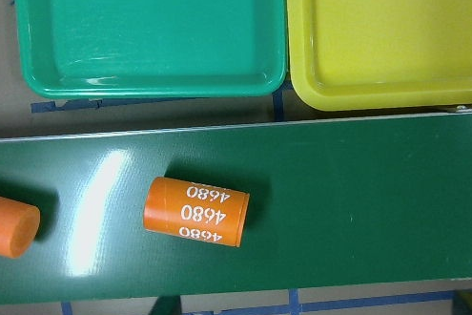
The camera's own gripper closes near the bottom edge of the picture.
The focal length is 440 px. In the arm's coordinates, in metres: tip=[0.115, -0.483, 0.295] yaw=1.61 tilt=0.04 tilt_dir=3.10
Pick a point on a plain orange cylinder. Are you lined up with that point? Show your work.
Plain orange cylinder: pixel (7, 223)
Going straight down, the gripper lands at: (295, 190)
Error right in the image ≈ -0.242 m
Error up in the image ≈ -0.020 m
Image right, in the arm's axes = (cos(yaw), sin(yaw)) = (cos(1.61), sin(1.61)) = (-0.039, 0.999)
Image up, in the arm's axes = (-sin(yaw), cos(yaw)) = (-0.999, -0.039)
Move = error right · image right + error up · image up = -0.242 · (-0.039, 0.999) + (-0.020) · (-0.999, -0.039) = (0.029, -0.241) m
Target = tip + move = (0.115, -0.483) + (0.029, -0.241) = (0.144, -0.724) m
Length of the move = √(0.029² + (-0.241)²) = 0.243 m
Lined up (within 0.02 m)? 0.243 ≥ 0.02, so no
